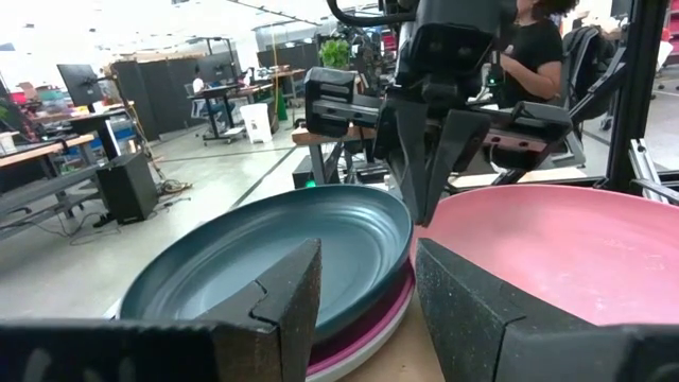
Prompt: What lateral offset do the fingertips have to make up to be aligned with the pink plate near (578,243)? A rough figure will do. Tell me briefly.
Response: Just about 16 centimetres to the right.

Prompt: does the dark teal plate near (350,215) fall within 10 centimetres of gripper tips
(yes/no)
Response: no

Prompt: how far do the fingers have to go forward to get to the pink plate near (578,243)
A rough figure will do. Tell me briefly.
Response: It's 12 centimetres.

